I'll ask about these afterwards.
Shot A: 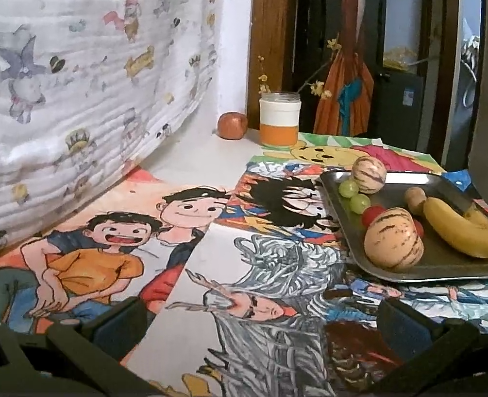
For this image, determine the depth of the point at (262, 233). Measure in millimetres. About 342 mm.
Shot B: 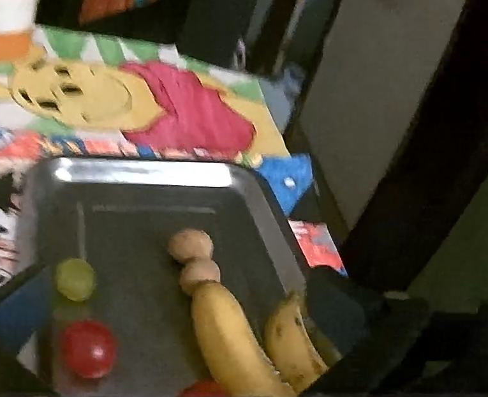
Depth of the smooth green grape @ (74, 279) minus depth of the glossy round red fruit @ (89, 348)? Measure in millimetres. About 39 mm.
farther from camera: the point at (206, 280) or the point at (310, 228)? The point at (310, 228).
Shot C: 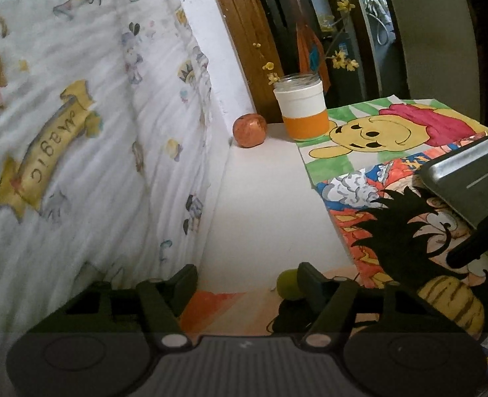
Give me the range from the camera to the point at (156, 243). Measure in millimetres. About 132 mm.
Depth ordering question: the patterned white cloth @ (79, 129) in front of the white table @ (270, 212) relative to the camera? Yes.
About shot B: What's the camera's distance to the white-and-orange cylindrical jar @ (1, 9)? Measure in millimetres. About 435 mm.
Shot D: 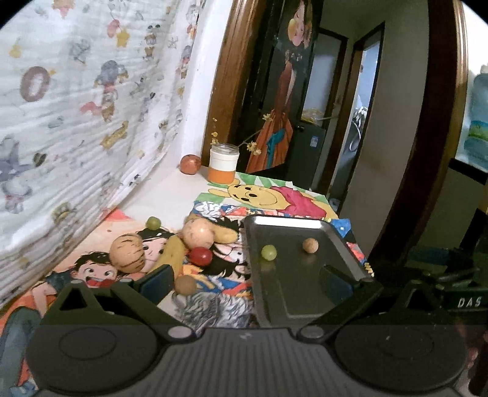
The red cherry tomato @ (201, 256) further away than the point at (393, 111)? No.
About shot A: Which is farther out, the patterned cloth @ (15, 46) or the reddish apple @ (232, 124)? The reddish apple.
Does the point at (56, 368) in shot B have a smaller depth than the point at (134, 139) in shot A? Yes.
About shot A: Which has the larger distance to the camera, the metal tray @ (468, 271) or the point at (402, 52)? The point at (402, 52).
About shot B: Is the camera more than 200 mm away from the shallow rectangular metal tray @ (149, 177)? Yes.
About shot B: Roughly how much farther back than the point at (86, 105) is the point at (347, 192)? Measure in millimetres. About 980 mm.
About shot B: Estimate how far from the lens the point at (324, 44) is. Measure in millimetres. About 1733 mm.
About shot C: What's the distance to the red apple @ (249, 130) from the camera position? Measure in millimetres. About 424 mm.
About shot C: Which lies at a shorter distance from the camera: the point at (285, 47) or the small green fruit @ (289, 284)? The small green fruit @ (289, 284).
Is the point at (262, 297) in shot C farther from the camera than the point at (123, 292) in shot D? Yes.
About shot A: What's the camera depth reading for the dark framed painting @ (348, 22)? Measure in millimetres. About 1162 mm.
